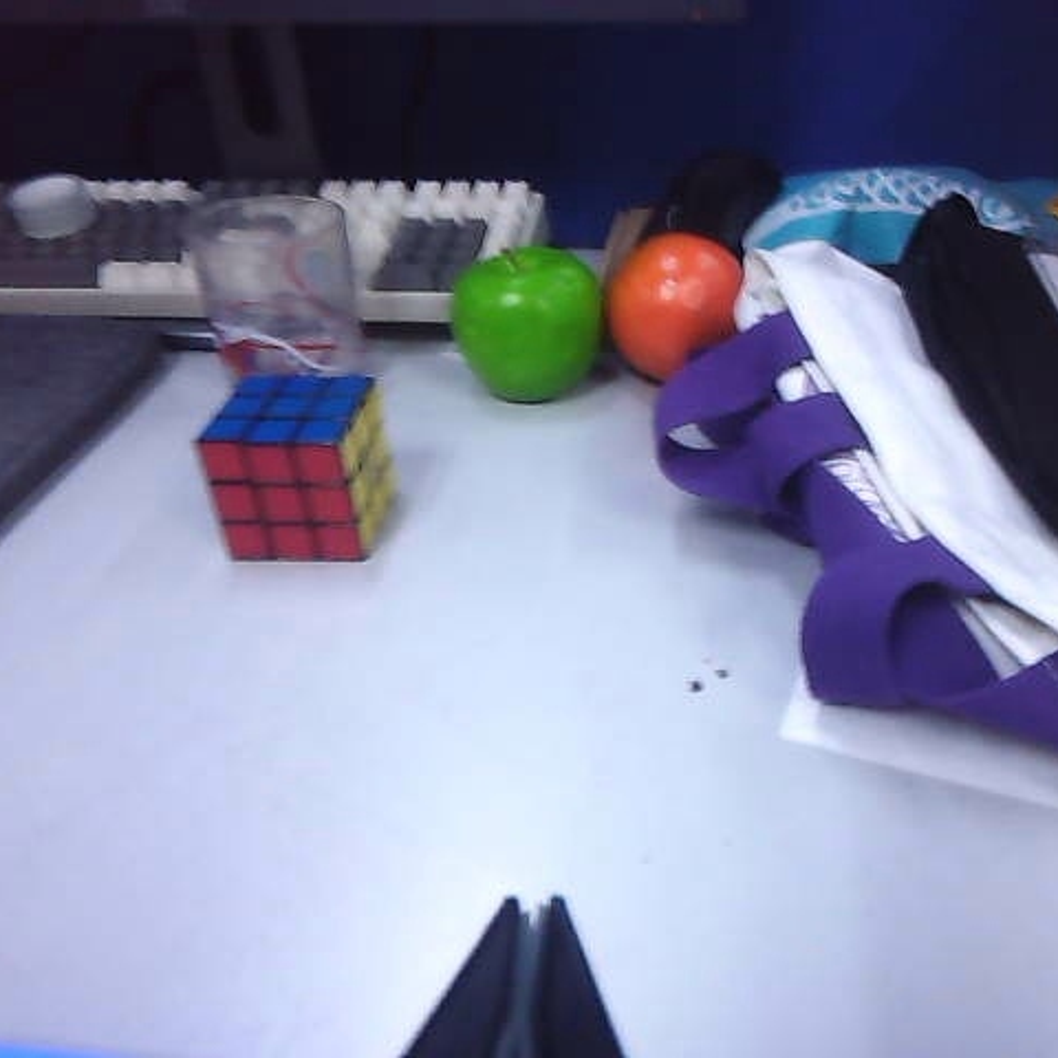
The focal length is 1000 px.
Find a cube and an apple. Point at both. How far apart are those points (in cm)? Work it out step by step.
Cube: pixel (296, 461), depth ≈ 38.7 cm
Apple: pixel (527, 307), depth ≈ 49.0 cm
Offset in the image plane ≈ 11.4 cm
Depth offset = 49.0 - 38.7 = 10.3 cm
Total distance = √(offset in the image plane² + depth offset²) = √(11.4² + 10.3²) = 15.4 cm
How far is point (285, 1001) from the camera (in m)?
0.257
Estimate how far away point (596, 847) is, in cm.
29.5
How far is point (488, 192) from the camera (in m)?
0.637
